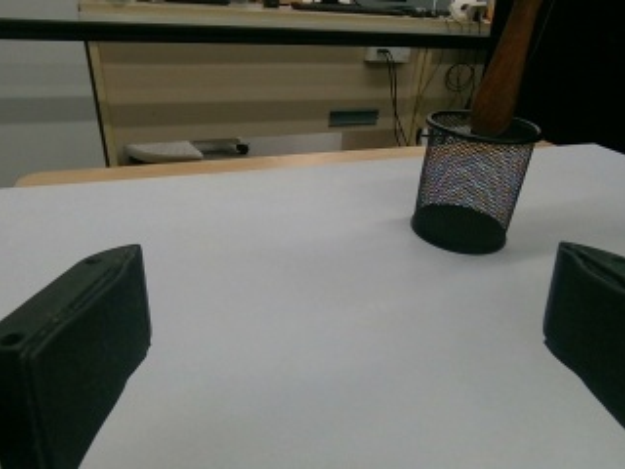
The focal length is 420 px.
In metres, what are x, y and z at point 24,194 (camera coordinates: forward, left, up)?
(0.385, 0.270, 0.038)

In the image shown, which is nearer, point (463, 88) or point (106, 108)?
point (106, 108)

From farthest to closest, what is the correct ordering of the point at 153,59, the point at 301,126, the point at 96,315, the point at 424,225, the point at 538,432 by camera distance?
1. the point at 301,126
2. the point at 153,59
3. the point at 424,225
4. the point at 538,432
5. the point at 96,315

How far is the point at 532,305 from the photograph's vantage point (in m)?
0.297

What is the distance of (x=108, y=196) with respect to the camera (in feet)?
1.290

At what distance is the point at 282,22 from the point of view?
1.339 metres

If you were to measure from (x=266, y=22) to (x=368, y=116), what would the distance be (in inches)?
21.40

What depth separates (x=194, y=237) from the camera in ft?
1.124

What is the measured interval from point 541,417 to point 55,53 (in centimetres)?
140.5

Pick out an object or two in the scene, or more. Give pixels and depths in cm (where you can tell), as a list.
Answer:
- brush handle [504,67]: 32.6 cm
- mesh cup [471,180]

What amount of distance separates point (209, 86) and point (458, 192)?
4.085 ft

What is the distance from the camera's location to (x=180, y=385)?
0.702 ft

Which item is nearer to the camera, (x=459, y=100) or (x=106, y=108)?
(x=106, y=108)

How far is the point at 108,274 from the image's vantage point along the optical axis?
76 millimetres

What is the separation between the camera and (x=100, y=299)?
7.0 cm

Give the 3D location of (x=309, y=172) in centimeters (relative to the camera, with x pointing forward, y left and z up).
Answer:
(48.5, 0.4, 7.0)

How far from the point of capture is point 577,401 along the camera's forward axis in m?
0.226

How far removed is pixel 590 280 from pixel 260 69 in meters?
1.482
